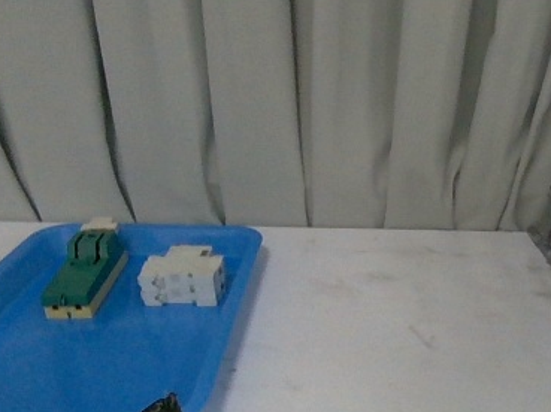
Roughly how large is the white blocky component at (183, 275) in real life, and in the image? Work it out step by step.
Actual span ≈ 8.2 cm
Opposite edges: (139, 275), (224, 275)
Span in the image = 224 - 139 = 85 px
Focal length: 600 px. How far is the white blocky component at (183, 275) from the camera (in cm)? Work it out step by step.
Distance from the camera = focal length * actual span / span in the image = 600 * 8.2 / 85 = 57.9 cm
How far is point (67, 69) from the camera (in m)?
0.64
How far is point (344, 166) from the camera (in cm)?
69.6
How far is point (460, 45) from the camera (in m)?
0.61
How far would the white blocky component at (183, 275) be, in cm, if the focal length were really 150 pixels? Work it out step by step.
Distance from the camera = focal length * actual span / span in the image = 150 * 8.2 / 85 = 14.5 cm
